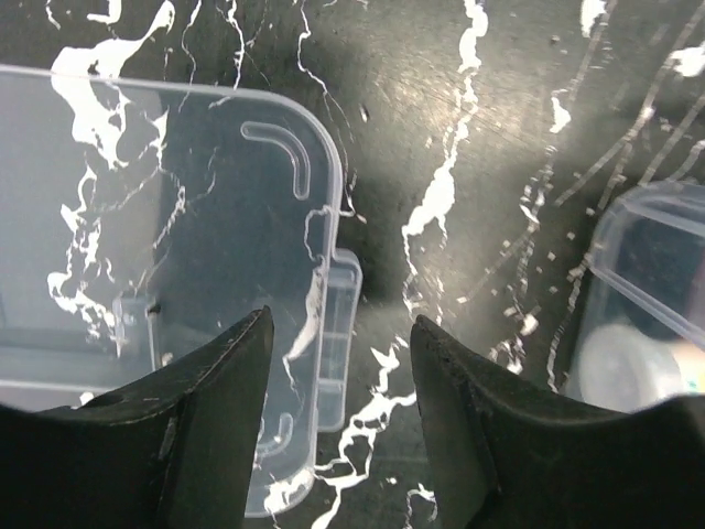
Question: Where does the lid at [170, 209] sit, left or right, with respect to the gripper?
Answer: Left, no doubt.

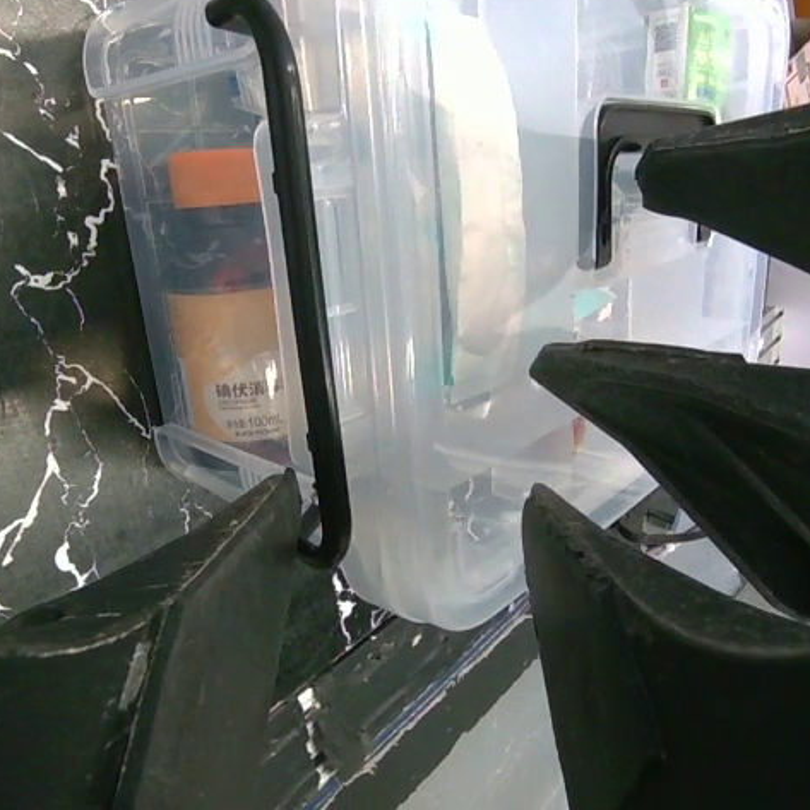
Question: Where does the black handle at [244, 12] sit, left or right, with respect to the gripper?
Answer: Left, no doubt.

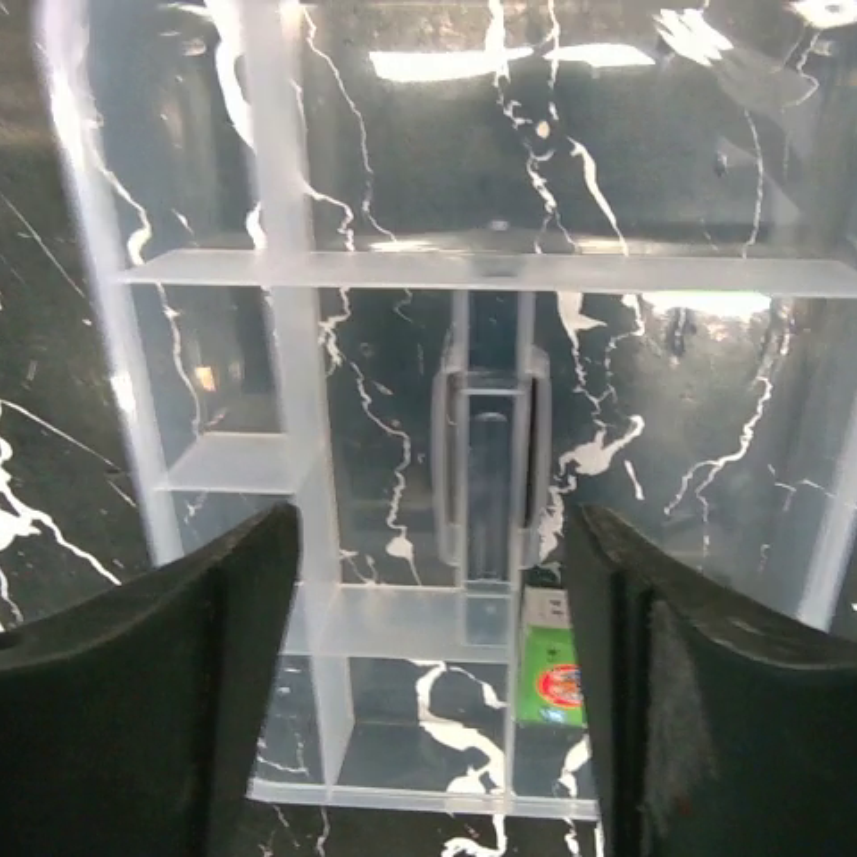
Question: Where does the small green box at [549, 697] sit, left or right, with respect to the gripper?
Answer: Right, no doubt.

